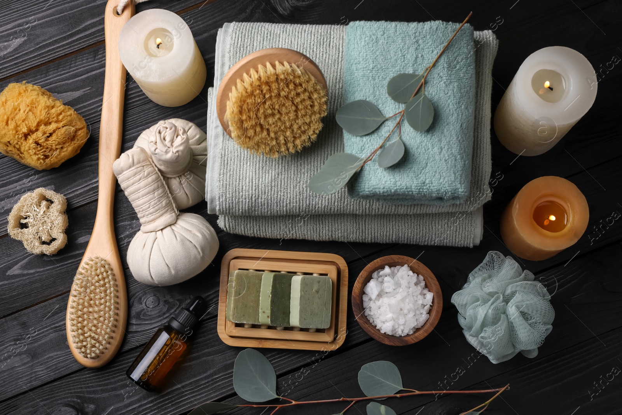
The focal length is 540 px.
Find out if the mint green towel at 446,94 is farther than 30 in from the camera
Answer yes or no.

No

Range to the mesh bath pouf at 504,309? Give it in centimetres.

Maybe 53.2 cm.

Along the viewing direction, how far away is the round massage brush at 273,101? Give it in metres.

0.484 m from the camera.

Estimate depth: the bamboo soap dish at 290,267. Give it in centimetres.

59.5 cm from the camera.

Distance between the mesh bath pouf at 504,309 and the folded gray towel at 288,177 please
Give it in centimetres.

Somewhere around 24.8 cm.

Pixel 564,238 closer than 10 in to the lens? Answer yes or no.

No

